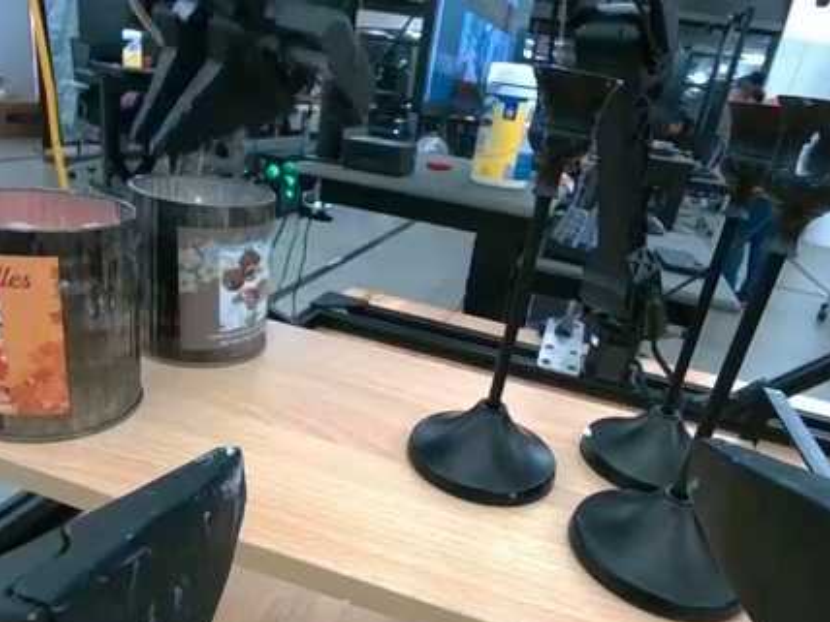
Relative to my fingers, the orange label at pixel (0,307) is on my left.
